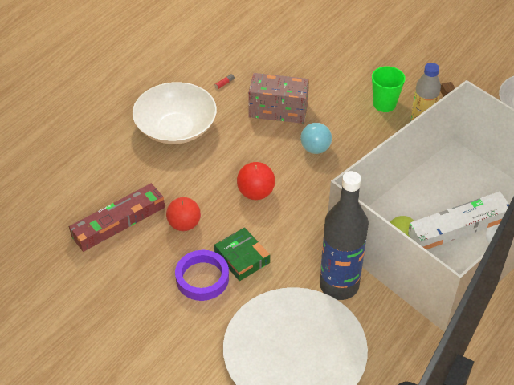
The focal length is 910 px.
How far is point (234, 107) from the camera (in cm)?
205.1
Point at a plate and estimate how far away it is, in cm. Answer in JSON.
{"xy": [295, 341], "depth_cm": 164.8}
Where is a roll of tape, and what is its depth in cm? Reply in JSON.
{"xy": [205, 291], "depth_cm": 169.5}
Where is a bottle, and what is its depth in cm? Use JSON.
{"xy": [344, 242], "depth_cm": 157.9}
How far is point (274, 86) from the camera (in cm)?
198.3
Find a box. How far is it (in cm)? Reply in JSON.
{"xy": [116, 216], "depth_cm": 179.7}
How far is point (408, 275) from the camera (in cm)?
165.3
